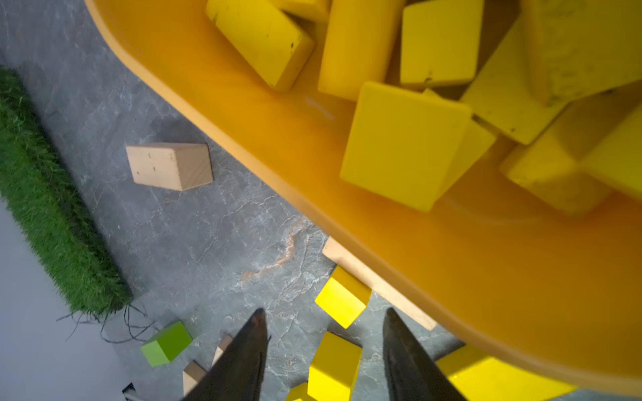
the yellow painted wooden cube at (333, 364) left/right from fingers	7 mm right.
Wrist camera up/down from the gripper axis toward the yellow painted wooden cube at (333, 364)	Down.
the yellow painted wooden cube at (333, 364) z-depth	157 mm.
